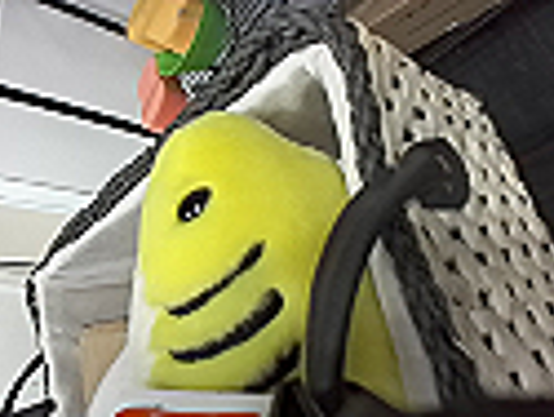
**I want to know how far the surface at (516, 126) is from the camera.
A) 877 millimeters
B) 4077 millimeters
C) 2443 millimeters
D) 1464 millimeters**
A)

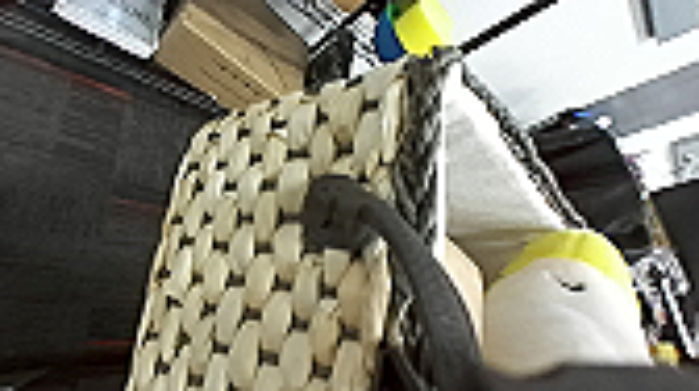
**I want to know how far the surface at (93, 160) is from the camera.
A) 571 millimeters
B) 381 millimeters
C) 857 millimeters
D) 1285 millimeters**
C)

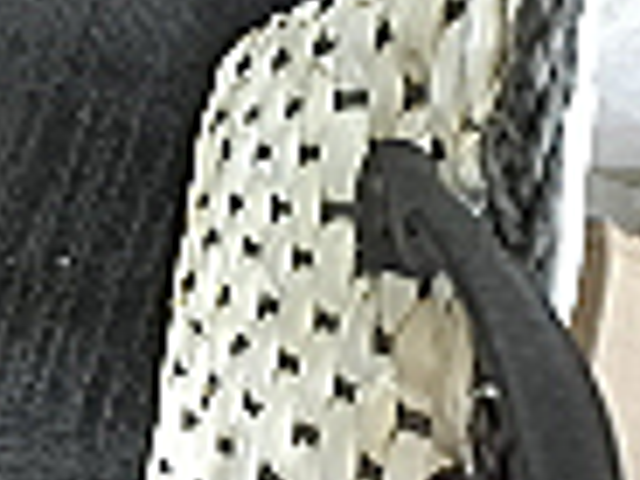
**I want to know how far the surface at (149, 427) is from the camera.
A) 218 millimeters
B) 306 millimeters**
B)

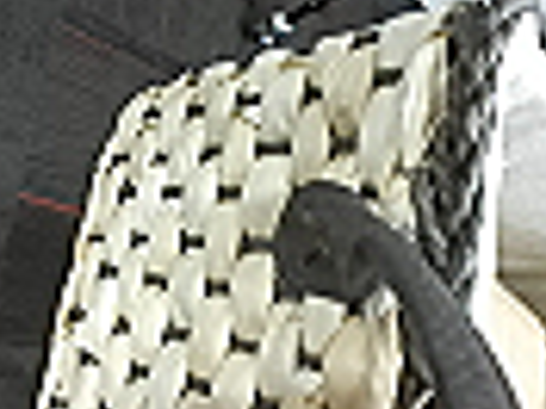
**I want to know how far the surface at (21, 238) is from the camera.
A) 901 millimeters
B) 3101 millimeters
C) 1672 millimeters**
A)

